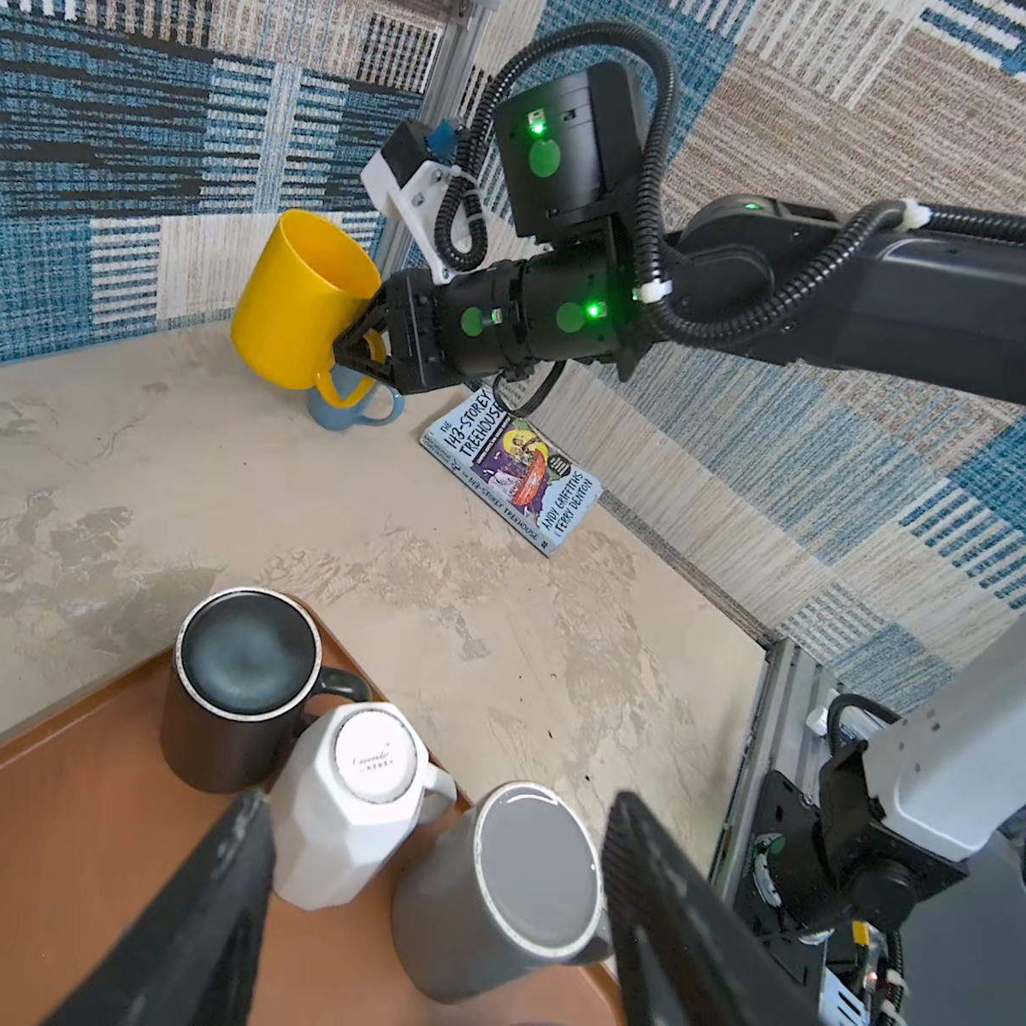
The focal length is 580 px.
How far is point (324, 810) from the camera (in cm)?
28.4
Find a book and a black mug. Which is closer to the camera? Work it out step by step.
Book: at (485, 443), depth ≈ 68.3 cm
Black mug: at (245, 675), depth ≈ 31.7 cm
Compare the depths: 31.7 < 68.3
Answer: black mug
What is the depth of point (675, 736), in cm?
54.2
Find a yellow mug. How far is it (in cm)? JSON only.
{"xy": [314, 283], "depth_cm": 37.6}
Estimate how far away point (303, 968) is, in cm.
32.3
